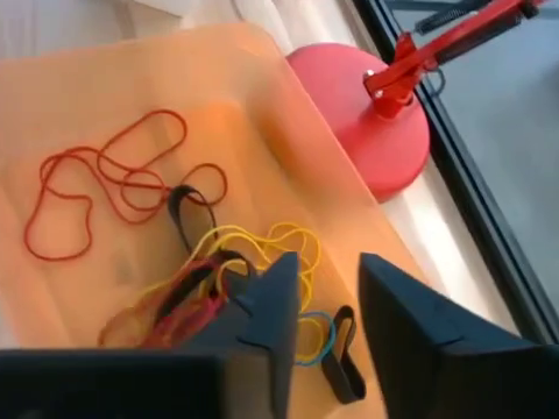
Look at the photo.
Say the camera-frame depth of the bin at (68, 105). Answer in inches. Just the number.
9
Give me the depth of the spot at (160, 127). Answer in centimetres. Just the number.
27
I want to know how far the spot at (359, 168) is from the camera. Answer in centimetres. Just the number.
28
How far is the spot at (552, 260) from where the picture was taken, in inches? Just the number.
62
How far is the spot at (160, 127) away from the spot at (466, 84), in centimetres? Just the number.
199
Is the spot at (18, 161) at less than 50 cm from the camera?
Yep
